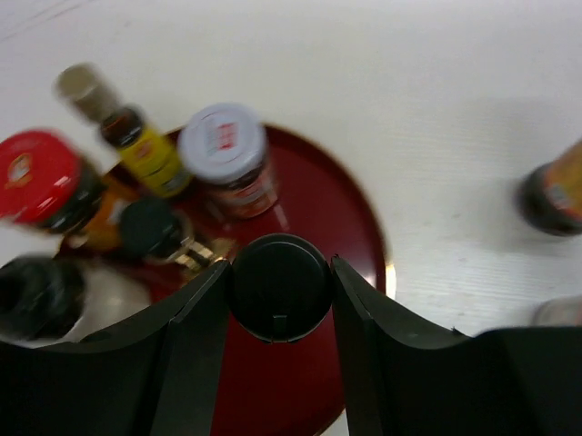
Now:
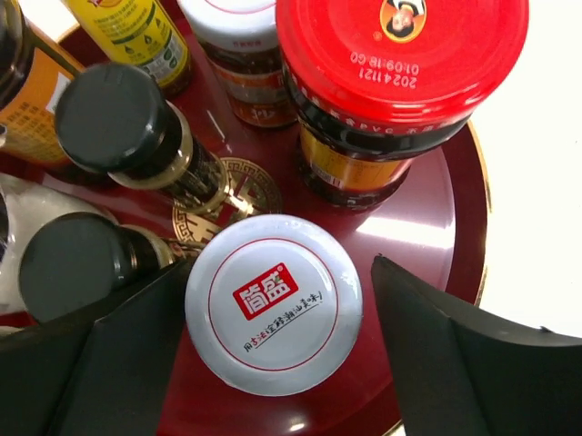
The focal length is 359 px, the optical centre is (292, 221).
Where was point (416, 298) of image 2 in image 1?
on the gripper
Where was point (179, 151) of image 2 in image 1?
[186, 239]
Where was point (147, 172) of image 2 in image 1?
[168, 253]
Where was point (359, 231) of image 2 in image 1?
hidden
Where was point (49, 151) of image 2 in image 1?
[107, 243]
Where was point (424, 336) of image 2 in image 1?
on the gripper
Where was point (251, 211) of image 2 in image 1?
hidden
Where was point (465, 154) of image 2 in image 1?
[376, 226]
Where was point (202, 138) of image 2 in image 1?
[203, 226]
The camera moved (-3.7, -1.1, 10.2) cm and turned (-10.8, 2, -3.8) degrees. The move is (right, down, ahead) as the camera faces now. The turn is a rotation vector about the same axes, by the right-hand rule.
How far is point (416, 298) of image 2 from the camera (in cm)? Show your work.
In image 1: it moves with the camera, so can't triangulate
Depth by eye ≈ 9.9 cm
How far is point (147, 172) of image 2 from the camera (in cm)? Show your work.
In image 1: (168, 253)
Lens distortion: small
Corrected for the turn = (168, 253) rotated by (10.8, -2, 3.8) degrees = (154, 176)
Disparity in x = 154 − 147 = 7 px, too small to triangulate
Depth by eye ≈ 13.9 cm
